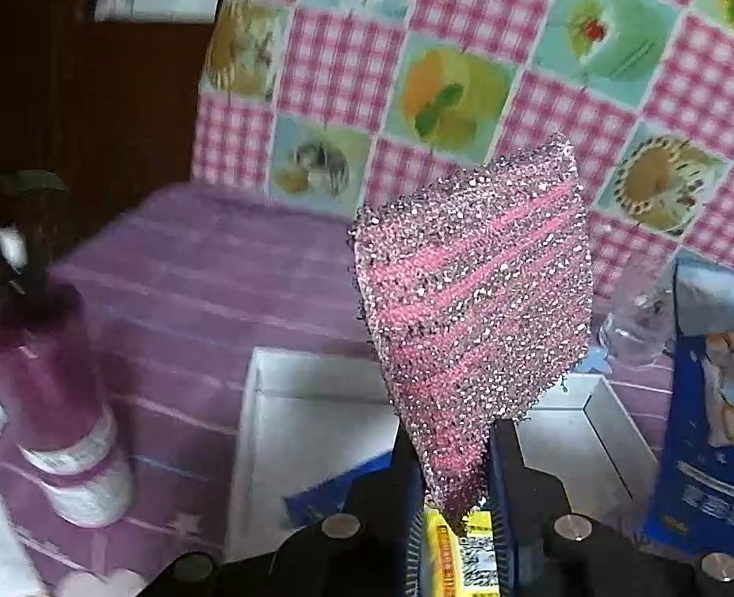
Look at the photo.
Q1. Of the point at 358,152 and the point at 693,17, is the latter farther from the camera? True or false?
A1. False

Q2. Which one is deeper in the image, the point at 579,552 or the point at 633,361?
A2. The more distant is the point at 633,361.

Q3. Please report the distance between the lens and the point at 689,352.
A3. It's 15.6 cm away.

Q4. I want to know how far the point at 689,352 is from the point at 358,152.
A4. approx 44.6 cm

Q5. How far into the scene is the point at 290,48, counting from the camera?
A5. Roughly 48.1 cm.

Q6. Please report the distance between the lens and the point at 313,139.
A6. It's roughly 53.9 cm from the lens.

